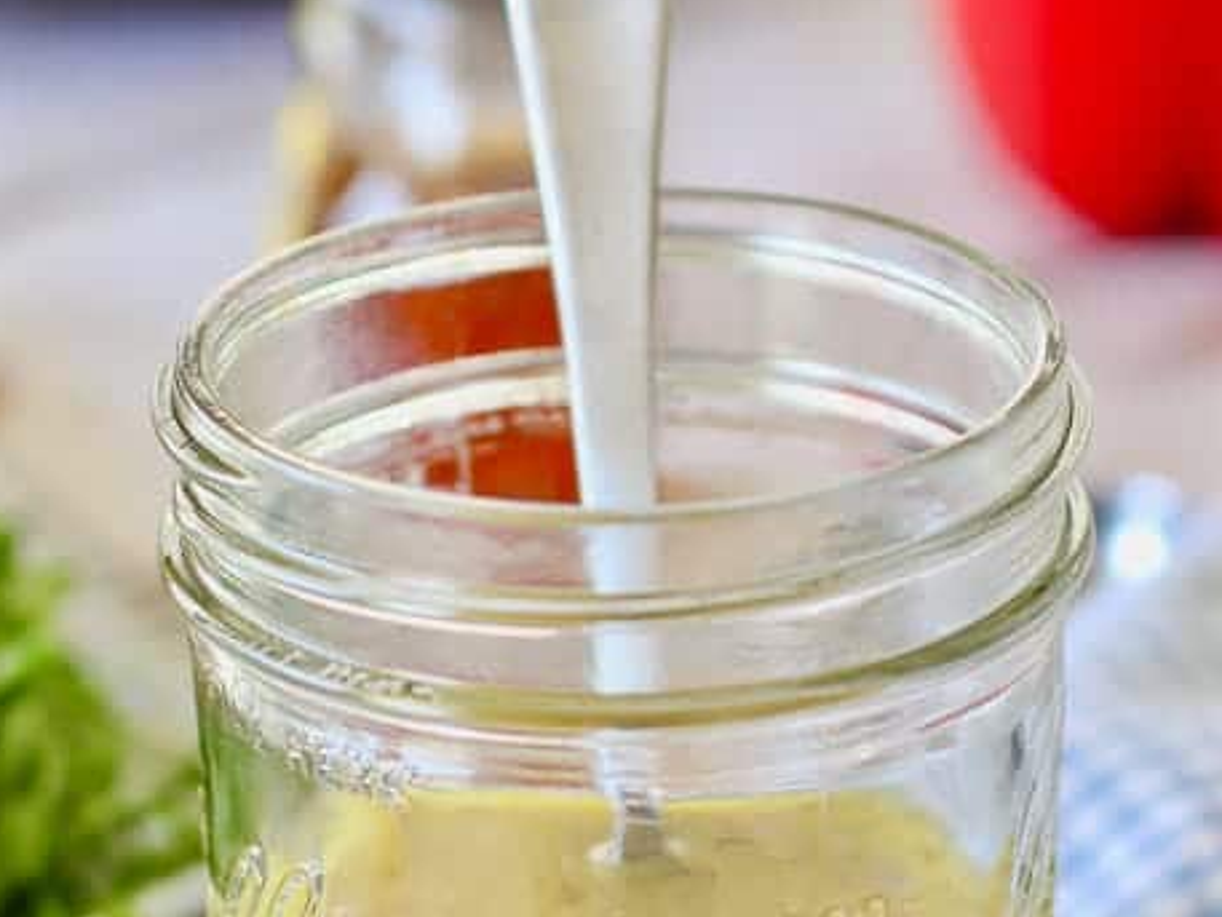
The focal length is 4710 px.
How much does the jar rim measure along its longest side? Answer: 0.084 meters
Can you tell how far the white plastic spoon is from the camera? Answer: 0.434 meters
